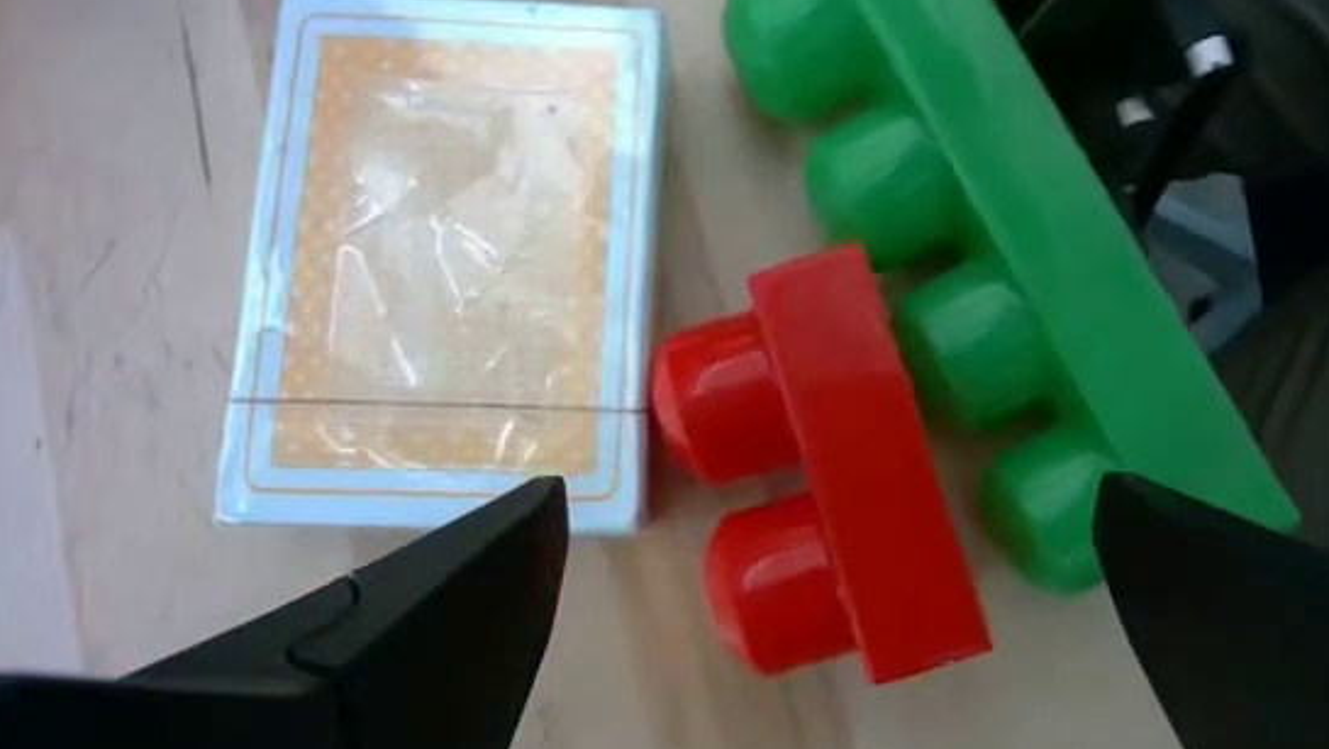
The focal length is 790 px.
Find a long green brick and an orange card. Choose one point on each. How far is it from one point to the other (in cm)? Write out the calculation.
Long green brick: pixel (1015, 230), depth ≈ 12.4 cm
Orange card: pixel (442, 252), depth ≈ 13.0 cm
Gap across the image ≈ 9.3 cm
Depth gap = 13.0 - 12.4 = 0.6 cm
Total distance = √(gap across the image² + depth gap²) = √(9.3² + 0.6²) = 9.3 cm
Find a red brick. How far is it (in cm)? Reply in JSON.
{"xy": [818, 472], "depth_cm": 11.6}
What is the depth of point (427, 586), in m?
0.07
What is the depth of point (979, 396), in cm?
12.6
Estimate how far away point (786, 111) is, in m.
0.14
